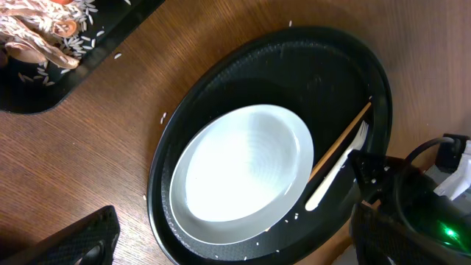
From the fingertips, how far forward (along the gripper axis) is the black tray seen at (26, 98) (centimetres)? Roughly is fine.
It's 9 centimetres.
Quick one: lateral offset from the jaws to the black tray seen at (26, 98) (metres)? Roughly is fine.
Roughly 0.15 metres left.
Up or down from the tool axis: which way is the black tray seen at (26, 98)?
Shift up.
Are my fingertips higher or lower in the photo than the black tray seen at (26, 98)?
In the photo, the fingertips appear lower than the black tray seen at (26, 98).
